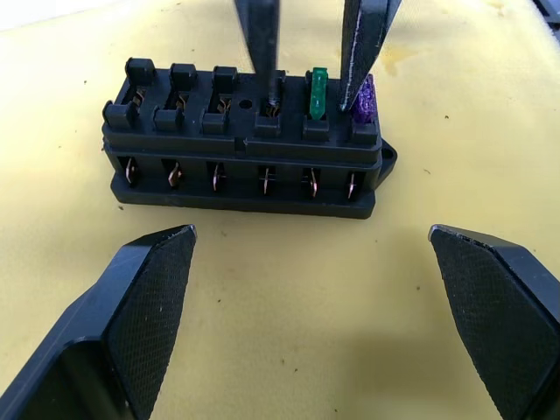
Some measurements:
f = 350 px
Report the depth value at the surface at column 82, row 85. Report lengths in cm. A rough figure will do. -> Approximately 16cm.
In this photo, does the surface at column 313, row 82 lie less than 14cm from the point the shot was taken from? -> Yep.
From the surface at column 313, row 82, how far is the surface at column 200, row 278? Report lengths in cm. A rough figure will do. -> Approximately 7cm.
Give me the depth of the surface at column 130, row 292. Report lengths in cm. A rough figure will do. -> Approximately 6cm.
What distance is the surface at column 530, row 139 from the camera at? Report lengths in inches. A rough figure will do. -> Approximately 5in.
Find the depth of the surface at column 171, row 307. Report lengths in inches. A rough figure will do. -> Approximately 3in.
